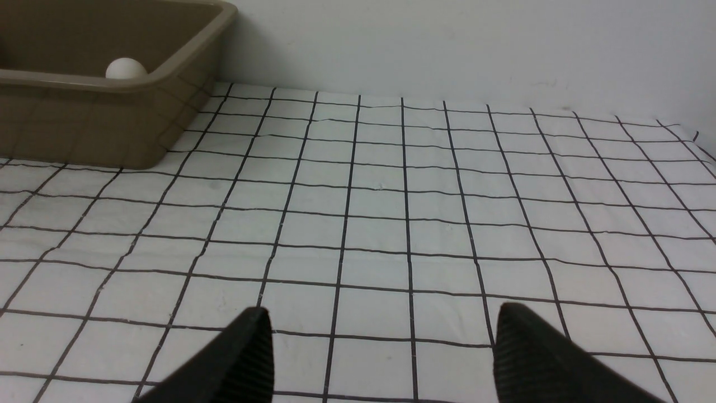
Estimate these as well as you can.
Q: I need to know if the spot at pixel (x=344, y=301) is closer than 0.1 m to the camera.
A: No
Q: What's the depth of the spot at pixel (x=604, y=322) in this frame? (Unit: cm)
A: Looks like 32.0 cm.
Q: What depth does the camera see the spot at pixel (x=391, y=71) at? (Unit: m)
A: Maybe 0.569 m.
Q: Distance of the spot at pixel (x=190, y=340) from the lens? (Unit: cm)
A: The depth is 29.1 cm.
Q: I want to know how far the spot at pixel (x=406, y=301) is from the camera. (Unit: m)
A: I'd say 0.325 m.
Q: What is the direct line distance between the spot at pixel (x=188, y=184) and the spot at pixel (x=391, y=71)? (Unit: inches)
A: Roughly 10.5 in.
